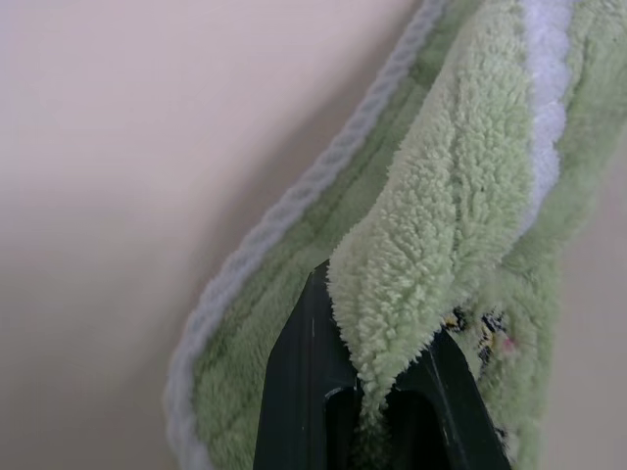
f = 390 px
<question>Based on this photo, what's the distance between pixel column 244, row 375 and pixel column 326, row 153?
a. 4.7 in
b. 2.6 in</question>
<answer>b. 2.6 in</answer>
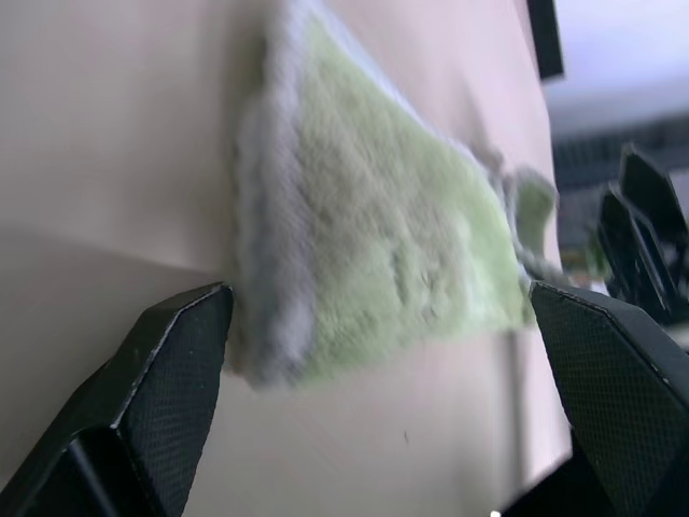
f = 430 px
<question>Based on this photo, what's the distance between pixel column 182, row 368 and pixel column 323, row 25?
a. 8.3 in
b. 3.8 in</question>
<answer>b. 3.8 in</answer>
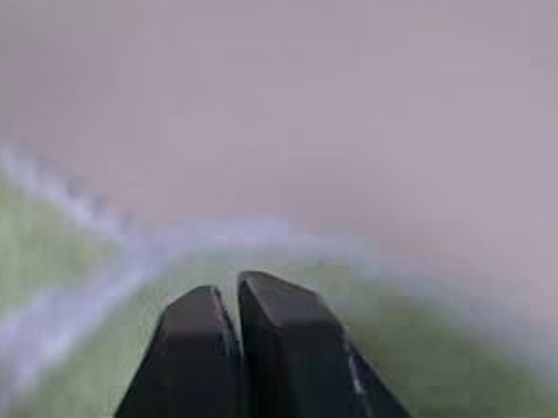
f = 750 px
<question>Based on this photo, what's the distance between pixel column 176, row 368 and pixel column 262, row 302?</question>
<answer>0.6 in</answer>
